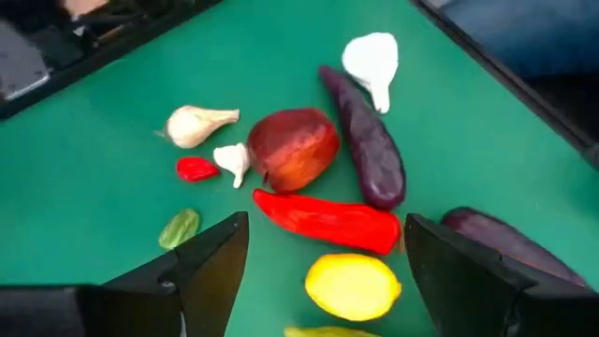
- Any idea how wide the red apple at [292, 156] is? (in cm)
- About 7.2 centimetres.
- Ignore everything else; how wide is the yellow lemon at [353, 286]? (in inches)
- About 1.8 inches.
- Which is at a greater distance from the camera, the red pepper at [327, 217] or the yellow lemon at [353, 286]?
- The red pepper.
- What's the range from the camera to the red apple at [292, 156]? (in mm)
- About 240 millimetres.
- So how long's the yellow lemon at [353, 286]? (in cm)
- About 6.7 centimetres.
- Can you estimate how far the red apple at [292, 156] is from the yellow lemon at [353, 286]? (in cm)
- About 10.6 centimetres.
